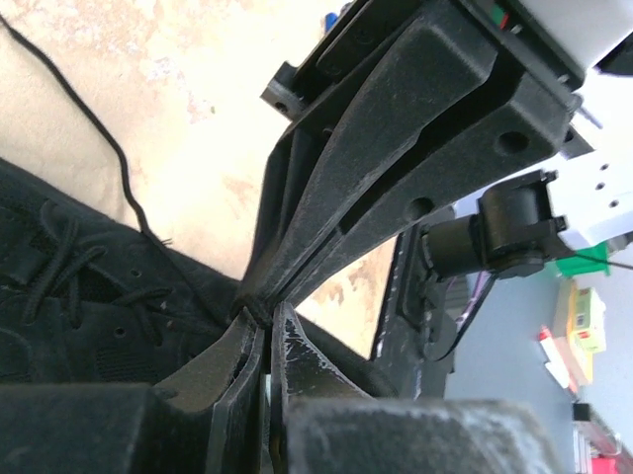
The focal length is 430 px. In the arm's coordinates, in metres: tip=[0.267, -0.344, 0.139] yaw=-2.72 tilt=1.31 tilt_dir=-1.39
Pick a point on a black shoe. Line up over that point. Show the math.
Black shoe: pixel (26, 291)
Going straight down, the gripper lands at: (129, 349)
Gap right in the picture ≈ -0.066 m
Gap up in the picture ≈ 0.006 m
Picture right, in the arm's axes = (cos(yaw), sin(yaw)) = (cos(-2.72), sin(-2.72)) = (-0.912, -0.409)
Picture up, in the arm's axes = (-sin(yaw), cos(yaw)) = (0.409, -0.912)
Move = gap right × picture right + gap up × picture up = -0.066 × (-0.912, -0.409) + 0.006 × (0.409, -0.912) = (0.063, 0.022) m
Target = tip + move = (0.267, -0.344) + (0.063, 0.022) = (0.330, -0.322) m
Distance to move = √(0.063² + 0.022²) = 0.067 m
Lined up to begin with (within 0.02 m)? 0.067 ≥ 0.02, so no
